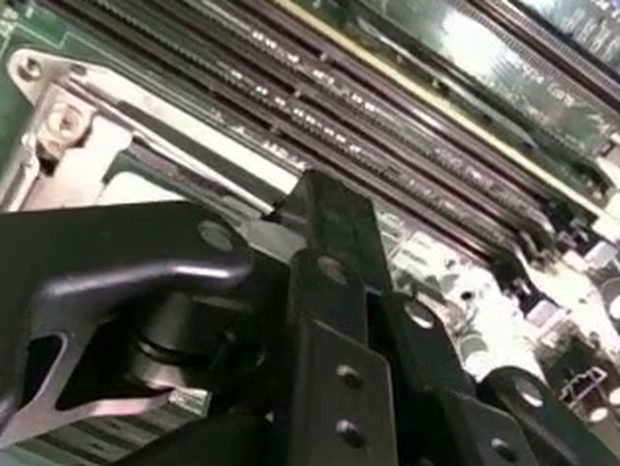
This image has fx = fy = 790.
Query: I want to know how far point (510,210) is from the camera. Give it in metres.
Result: ~0.199 m.
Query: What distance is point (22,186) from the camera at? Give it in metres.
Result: ~0.183 m.
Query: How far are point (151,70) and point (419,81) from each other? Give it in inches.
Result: ~2.4 in.
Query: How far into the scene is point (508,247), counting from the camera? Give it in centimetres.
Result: ~20.4 cm.
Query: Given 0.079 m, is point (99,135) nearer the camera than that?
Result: No.
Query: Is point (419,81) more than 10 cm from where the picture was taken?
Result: Yes.
